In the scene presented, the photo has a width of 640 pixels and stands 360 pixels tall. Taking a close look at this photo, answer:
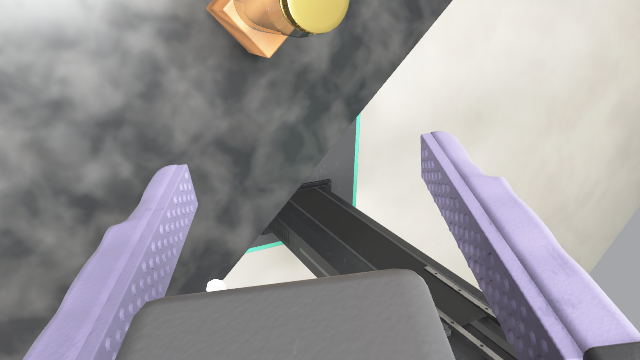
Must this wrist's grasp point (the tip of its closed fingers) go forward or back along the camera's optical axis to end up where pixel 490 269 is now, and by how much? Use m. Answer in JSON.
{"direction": "back", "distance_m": 0.062}

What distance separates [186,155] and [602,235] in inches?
110.39

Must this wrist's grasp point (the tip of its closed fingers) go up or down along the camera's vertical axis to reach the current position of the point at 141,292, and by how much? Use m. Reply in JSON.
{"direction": "down", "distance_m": 0.030}

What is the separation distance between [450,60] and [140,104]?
1458mm

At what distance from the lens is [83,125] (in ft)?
1.386

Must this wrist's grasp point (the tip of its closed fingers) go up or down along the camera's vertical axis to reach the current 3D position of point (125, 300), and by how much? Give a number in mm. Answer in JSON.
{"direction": "down", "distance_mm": 30}

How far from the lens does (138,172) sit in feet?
1.508

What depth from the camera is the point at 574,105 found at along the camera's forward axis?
2.151 metres

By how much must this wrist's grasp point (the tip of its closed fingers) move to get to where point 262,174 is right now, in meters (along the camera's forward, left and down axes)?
(0.359, 0.059, -0.003)

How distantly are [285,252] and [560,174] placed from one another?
1453mm

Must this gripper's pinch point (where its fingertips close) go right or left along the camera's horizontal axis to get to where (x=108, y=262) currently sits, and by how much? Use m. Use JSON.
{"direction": "left", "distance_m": 0.046}

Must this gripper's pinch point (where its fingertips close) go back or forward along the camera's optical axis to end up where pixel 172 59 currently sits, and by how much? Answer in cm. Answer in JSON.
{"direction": "forward", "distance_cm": 27.3}

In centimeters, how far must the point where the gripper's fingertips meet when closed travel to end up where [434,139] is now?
4.5

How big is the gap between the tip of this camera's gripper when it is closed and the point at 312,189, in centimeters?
108.9

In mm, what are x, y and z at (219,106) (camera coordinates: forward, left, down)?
(478, 101, -74)

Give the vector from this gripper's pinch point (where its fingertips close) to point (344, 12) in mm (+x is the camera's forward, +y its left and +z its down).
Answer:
(178, -23, -119)

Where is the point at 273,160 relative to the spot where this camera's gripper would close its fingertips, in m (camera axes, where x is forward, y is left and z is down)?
(0.360, 0.047, -0.018)

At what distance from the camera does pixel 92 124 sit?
42.6 cm

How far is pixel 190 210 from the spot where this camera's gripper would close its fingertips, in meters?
0.042

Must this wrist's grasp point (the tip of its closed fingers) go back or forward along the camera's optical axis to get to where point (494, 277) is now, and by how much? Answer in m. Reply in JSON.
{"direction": "back", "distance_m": 0.066}
